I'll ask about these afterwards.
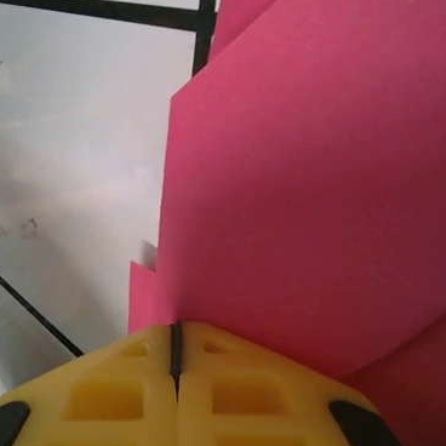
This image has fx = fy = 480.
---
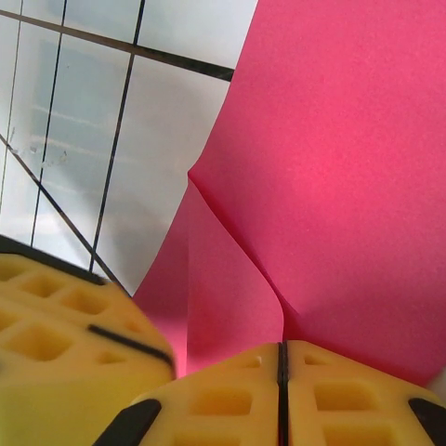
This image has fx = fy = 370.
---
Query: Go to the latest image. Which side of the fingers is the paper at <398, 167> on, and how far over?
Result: 2.4 cm right
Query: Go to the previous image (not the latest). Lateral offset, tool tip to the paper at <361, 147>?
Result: 2.4 cm right
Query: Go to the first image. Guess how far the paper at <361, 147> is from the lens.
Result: 6.5 cm
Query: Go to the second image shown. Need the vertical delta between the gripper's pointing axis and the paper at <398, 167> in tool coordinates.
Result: 4.9 cm up
